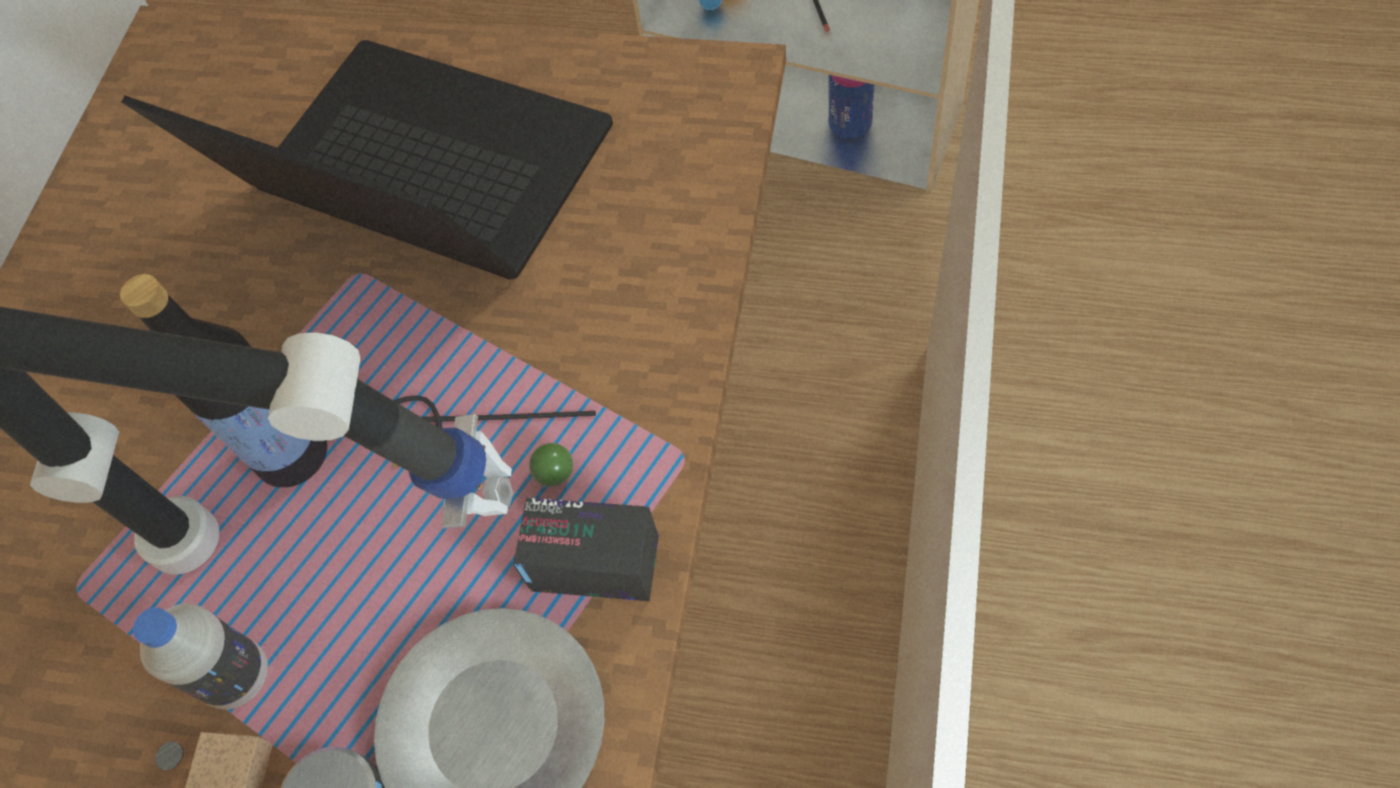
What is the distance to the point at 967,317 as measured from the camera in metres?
0.953

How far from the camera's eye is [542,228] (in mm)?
1275

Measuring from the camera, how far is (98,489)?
0.962m

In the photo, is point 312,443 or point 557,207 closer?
point 312,443

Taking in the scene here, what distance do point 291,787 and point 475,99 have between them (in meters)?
0.784

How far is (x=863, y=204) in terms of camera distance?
83.16 inches

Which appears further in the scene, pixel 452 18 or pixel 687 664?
pixel 452 18

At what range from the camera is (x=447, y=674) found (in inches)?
41.45

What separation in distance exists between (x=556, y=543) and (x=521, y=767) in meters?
0.194

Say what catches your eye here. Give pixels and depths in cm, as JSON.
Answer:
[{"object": "box", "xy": [587, 549], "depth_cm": 102.5}, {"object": "laptop", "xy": [423, 149], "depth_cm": 134.1}]

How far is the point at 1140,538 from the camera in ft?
5.815

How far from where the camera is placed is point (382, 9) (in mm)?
2461

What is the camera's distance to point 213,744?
39.97 inches

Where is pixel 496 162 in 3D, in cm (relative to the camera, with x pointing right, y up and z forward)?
(-23.1, 26.2, 132.2)

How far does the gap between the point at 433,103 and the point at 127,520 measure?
1.957 ft

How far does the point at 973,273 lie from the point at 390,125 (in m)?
0.744

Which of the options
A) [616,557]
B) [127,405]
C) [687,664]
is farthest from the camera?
[687,664]

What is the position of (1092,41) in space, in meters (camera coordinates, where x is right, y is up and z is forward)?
(0.755, 0.678, 2.245)
